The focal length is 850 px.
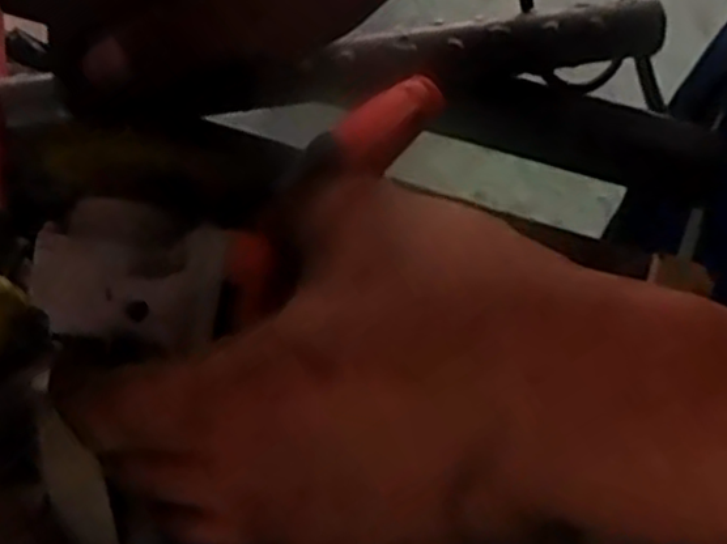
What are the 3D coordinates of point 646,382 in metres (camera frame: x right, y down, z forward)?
(0.057, 0.022, 0.176)

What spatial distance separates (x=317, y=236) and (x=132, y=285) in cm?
6.6

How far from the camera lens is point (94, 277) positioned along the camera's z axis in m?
0.25

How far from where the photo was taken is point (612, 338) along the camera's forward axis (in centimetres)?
18.0

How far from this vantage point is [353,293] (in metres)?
0.19

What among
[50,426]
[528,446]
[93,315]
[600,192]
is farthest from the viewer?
[600,192]

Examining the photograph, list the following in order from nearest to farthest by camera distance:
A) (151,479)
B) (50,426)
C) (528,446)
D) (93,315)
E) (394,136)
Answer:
(528,446) < (151,479) < (93,315) < (50,426) < (394,136)

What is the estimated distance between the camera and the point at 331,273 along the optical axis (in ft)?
0.65

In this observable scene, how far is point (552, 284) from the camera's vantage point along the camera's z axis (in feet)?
0.61

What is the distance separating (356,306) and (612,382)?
5.5 centimetres

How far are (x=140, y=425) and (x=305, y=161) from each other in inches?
6.03

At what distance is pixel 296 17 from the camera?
0.860 feet

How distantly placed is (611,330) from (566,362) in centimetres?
1.2

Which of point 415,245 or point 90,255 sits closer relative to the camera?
point 415,245

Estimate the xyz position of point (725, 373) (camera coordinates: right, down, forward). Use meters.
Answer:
(0.072, 0.020, 0.177)

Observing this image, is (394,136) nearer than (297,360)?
No

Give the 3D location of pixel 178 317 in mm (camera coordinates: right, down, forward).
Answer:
(-52, 13, 236)

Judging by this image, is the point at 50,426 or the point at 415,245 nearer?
the point at 415,245

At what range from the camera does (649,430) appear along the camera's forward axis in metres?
0.17

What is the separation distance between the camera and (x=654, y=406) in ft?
0.57

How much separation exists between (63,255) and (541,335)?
0.14 m

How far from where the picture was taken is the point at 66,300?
9.72 inches

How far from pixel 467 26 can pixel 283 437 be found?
0.23 metres
